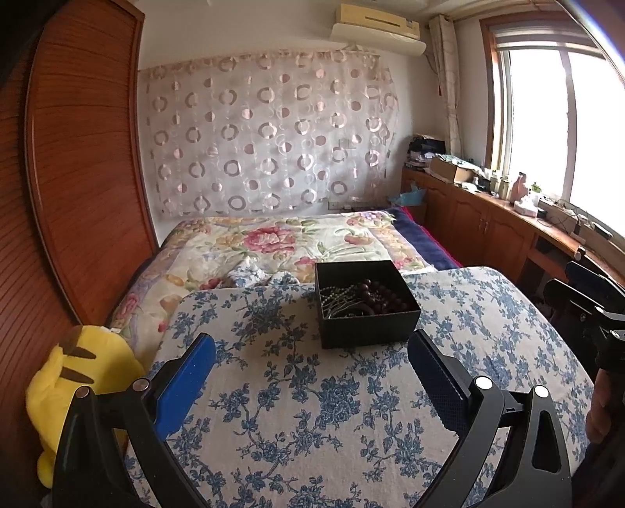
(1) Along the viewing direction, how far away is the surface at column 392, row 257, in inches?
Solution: It's about 41.6 in away.
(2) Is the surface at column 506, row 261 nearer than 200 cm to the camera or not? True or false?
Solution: True
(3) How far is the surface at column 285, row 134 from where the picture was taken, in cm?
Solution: I'd estimate 180.8 cm.
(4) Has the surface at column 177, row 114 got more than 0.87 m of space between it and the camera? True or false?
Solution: True
